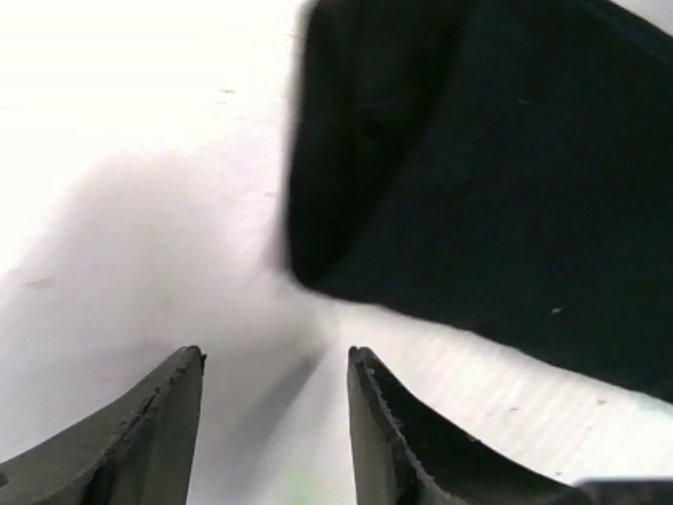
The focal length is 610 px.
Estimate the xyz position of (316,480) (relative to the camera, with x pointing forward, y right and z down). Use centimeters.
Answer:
(17.1, -0.6, 6.5)

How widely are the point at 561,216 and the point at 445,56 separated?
5.4cm

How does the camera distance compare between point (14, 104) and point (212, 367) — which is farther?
point (212, 367)

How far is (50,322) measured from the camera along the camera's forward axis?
0.464 ft

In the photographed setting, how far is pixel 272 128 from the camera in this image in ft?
0.496

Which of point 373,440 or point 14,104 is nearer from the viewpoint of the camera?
point 373,440

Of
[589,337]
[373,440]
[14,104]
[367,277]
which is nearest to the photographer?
[373,440]

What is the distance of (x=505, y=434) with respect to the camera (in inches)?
7.46

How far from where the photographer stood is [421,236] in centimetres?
15.5

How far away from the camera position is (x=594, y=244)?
17.1 cm

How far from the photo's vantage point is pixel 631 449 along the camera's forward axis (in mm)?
207

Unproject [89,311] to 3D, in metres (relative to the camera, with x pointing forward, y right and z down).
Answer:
(0.144, -0.060, 0.014)

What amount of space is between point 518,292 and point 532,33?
0.067 m

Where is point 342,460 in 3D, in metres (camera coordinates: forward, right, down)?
(0.173, 0.002, 0.059)

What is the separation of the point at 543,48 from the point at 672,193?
60 mm

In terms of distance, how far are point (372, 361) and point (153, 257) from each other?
5.9 cm

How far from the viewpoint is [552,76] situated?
0.154 meters

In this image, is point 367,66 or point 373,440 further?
point 367,66

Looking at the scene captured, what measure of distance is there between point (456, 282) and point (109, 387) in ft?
0.305

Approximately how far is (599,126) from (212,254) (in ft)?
0.348

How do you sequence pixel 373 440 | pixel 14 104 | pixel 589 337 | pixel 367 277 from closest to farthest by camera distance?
pixel 373 440, pixel 14 104, pixel 367 277, pixel 589 337

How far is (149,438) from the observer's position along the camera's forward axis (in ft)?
0.303

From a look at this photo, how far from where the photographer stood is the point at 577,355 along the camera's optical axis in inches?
7.19
